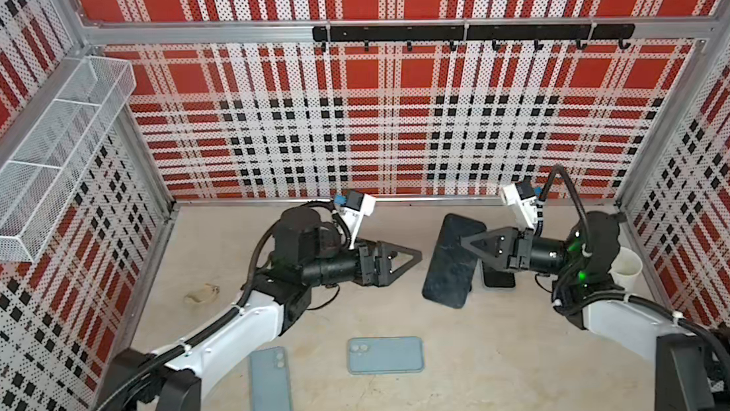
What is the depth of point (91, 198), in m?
0.969
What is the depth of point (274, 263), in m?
0.687
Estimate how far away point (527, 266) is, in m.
0.722
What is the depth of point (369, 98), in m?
1.063
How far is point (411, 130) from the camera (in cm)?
113.1
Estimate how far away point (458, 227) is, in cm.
78.4
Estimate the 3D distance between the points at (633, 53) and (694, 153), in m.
0.246
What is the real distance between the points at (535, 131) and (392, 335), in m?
0.583
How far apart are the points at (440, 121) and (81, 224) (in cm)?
77.8
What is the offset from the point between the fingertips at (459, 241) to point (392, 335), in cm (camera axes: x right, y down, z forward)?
-10.1, 18.7, 20.3
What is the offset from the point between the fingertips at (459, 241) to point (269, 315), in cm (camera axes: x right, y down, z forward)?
-26.8, 9.5, -17.1
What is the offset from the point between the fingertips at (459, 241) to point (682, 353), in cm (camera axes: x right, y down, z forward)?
17.7, 11.8, -28.8
